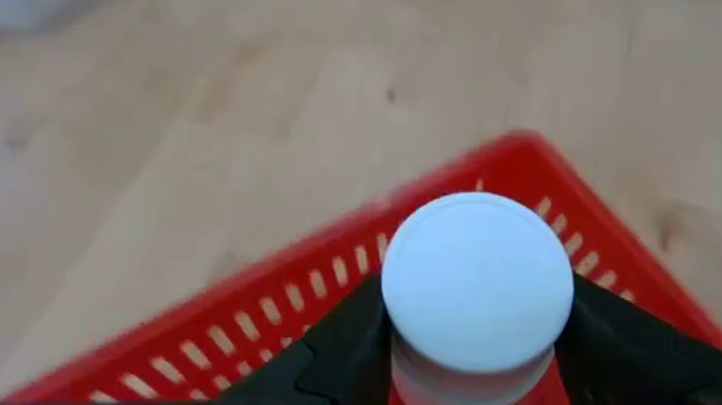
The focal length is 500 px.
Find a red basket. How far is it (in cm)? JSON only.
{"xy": [188, 351], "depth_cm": 12.4}
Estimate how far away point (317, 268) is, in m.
0.130
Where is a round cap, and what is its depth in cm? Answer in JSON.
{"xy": [474, 270], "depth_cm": 9.0}
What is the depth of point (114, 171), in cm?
19.4
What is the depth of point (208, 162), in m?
0.199
